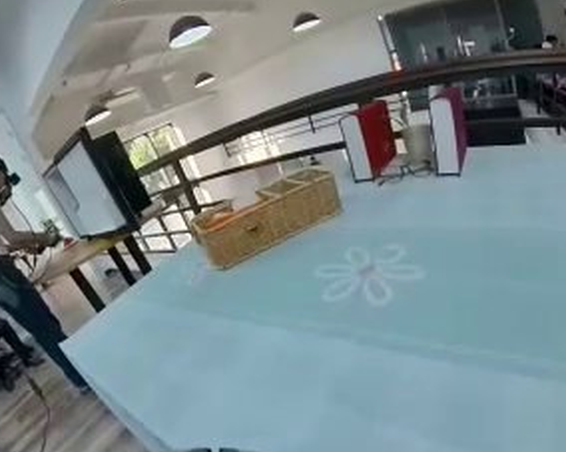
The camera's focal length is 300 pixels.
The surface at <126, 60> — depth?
About 4.509 m
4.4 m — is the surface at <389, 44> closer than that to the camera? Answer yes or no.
No
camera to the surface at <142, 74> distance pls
About 5.218 m
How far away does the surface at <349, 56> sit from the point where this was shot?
About 5.720 m
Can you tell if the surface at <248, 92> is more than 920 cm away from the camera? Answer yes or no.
No
